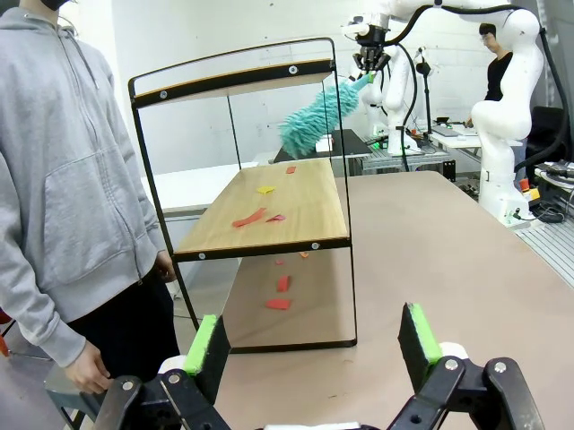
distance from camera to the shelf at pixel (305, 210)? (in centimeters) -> ~42.1 centimeters
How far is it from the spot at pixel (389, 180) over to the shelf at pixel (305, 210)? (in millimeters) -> ~682 millimeters
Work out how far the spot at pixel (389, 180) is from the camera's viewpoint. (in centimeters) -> ~101.7 centimeters
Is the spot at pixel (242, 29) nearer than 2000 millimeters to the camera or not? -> Nope
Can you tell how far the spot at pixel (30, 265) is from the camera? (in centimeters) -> ~38.3 centimeters
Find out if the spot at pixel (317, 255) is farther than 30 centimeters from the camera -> Yep
